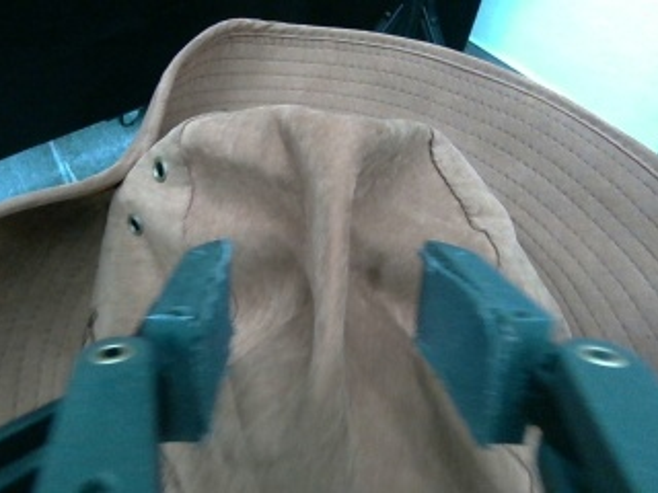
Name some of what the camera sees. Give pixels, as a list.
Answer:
- stitched brim (593, 185)

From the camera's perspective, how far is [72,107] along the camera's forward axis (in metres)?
1.16

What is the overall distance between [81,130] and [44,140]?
0.14m

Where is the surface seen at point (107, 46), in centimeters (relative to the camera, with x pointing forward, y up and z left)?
(109.9, 51.9, 57.0)

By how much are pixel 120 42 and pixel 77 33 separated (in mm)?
108

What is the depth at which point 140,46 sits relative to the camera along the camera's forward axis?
1.16 metres

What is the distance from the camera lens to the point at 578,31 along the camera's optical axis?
4.373 ft

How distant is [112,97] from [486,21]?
1227 mm

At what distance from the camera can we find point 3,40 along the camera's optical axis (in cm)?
93.5

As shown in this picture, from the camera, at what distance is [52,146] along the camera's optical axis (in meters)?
1.25

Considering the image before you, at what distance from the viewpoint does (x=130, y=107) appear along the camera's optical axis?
1.27 metres

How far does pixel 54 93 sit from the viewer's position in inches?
43.27

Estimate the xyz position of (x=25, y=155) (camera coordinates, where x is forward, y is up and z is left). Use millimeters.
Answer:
(1221, 268, 885)

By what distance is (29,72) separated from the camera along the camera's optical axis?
40.30 inches
